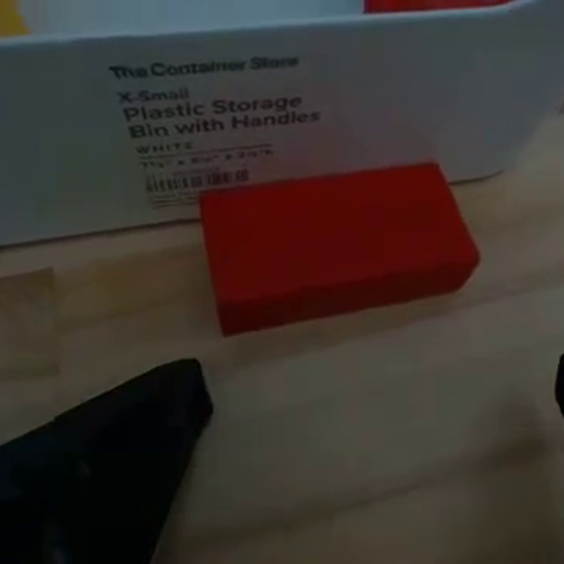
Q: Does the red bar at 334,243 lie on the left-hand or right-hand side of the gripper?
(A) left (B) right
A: (A) left
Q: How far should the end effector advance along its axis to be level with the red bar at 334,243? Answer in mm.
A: 11mm
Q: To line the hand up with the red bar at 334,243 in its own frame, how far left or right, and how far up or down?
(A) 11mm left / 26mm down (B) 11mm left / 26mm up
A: (B) 11mm left / 26mm up
